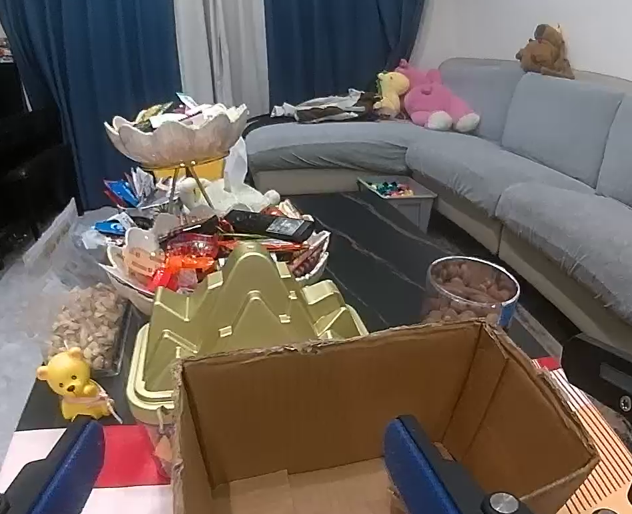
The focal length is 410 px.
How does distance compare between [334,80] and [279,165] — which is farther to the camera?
[334,80]

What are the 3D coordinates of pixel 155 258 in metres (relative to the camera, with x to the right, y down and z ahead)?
(-0.194, -0.001, 0.475)

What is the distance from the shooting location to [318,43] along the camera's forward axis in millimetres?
2394

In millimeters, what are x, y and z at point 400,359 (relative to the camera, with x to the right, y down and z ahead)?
(63, 72, 288)

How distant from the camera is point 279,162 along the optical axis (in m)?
1.845

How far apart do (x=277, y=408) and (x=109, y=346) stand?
11.58 inches

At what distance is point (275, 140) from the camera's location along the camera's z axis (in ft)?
6.081

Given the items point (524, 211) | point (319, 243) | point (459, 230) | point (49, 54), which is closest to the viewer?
point (319, 243)

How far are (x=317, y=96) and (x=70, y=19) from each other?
1640 millimetres

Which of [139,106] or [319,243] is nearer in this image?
[319,243]

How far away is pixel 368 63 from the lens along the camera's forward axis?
2541 millimetres

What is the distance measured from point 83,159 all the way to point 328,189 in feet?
5.016

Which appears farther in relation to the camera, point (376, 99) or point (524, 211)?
point (376, 99)

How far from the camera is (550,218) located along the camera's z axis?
3.419 feet

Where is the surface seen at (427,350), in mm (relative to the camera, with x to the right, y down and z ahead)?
(84, 67, 291)

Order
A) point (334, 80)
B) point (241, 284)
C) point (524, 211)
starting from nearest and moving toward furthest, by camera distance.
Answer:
1. point (241, 284)
2. point (524, 211)
3. point (334, 80)

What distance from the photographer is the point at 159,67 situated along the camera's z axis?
2.150 metres

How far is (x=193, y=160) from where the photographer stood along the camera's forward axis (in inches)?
19.47

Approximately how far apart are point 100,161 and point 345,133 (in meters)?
1.491

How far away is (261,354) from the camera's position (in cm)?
25.7

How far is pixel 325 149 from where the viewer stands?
1.843 meters

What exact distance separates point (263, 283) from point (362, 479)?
7.61 inches

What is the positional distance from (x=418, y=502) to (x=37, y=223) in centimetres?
207.2
